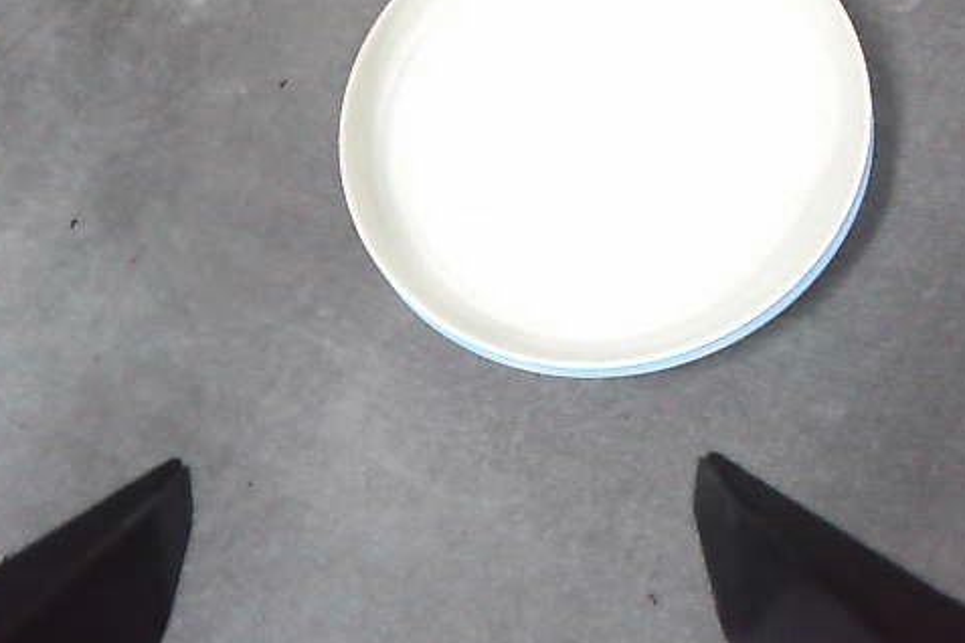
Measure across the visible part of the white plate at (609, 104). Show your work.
Actual size ≈ 21.0 cm
Opposite edges: (340, 132), (870, 132)
Apparent size = 870 − 340 = 530 px
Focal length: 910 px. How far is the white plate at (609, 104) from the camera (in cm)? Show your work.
Depth = focal length × actual size ÷ apparent size = 910 × 21.0 ÷ 530 = 36.1 cm
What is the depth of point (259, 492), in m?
0.364
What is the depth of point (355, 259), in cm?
39.3
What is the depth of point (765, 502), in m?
0.105
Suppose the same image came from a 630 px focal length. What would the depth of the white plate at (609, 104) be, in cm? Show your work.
Depth = focal length × actual size ÷ apparent size = 630 × 21.0 ÷ 530 = 25.0 cm
